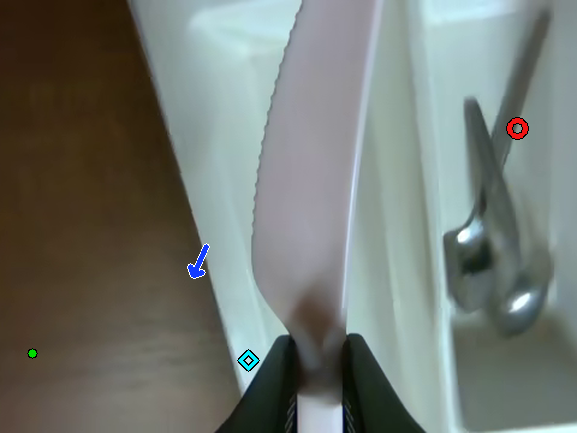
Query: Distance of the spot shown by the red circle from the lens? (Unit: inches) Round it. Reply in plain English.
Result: The distance between the lens and the spot shown by the red circle is 7 inches.
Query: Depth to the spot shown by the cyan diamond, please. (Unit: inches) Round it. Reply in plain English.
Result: The depth of the spot shown by the cyan diamond is 7 inches.
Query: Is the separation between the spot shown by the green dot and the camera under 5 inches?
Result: no
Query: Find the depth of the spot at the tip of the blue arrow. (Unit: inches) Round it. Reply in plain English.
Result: Seen from the camera, the spot at the tip of the blue arrow lies at a depth of 9 inches.
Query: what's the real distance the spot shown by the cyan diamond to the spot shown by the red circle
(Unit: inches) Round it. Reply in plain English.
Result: In the real scene, the spot shown by the cyan diamond and the spot shown by the red circle are separated by 6 inches, point to point.
